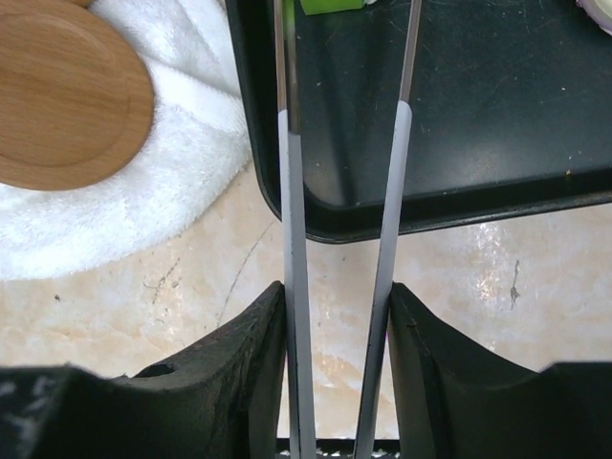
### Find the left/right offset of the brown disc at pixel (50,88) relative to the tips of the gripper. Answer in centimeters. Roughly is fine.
Left: 13 centimeters

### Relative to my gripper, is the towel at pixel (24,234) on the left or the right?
Left

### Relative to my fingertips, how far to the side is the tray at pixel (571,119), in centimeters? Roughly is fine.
Right: 12 centimeters

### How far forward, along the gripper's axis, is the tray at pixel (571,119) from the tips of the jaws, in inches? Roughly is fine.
Around 4 inches

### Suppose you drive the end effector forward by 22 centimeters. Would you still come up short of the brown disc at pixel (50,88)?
No

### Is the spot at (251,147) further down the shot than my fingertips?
No

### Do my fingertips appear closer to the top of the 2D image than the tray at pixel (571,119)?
No

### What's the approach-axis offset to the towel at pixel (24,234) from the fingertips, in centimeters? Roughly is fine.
Around 5 centimeters

